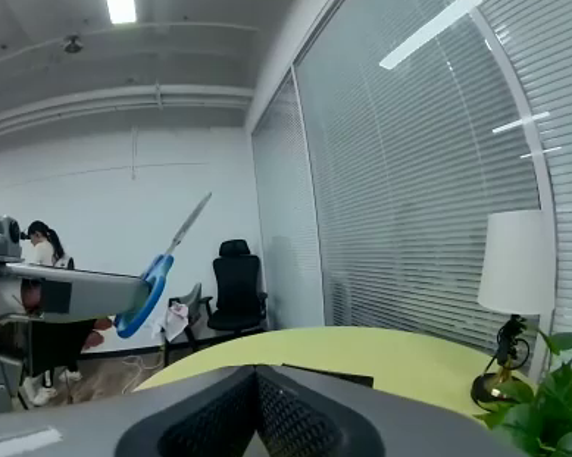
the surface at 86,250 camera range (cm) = 181
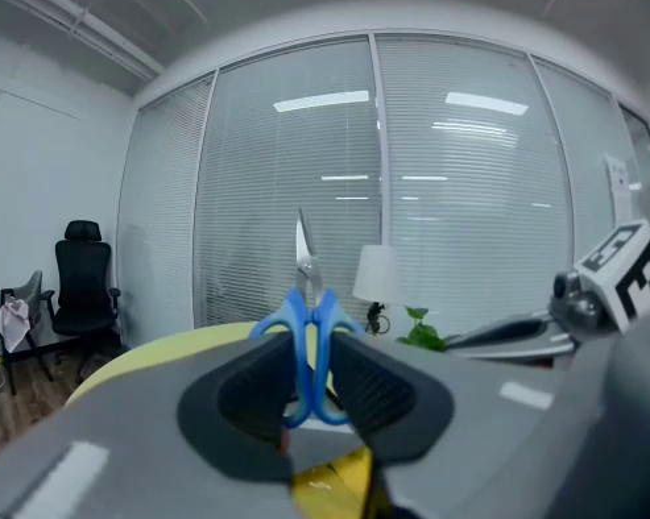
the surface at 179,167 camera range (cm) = 104
